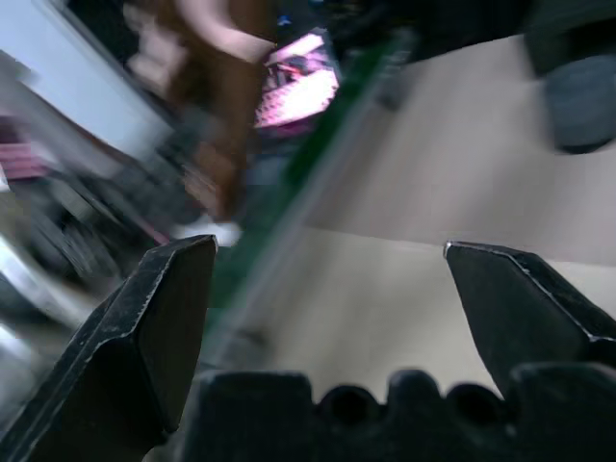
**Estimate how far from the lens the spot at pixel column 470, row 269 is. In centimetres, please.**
Depth: 9.3 centimetres.

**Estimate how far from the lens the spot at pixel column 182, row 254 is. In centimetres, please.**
Depth: 7.9 centimetres.

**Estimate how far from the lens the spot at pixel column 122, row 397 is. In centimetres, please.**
Depth: 6.0 centimetres.

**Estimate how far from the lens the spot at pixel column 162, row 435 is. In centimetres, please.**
Depth: 6.7 centimetres.

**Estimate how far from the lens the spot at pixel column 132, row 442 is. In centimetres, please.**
Depth: 6.2 centimetres.

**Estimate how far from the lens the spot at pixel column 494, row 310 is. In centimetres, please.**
Depth: 8.2 centimetres.

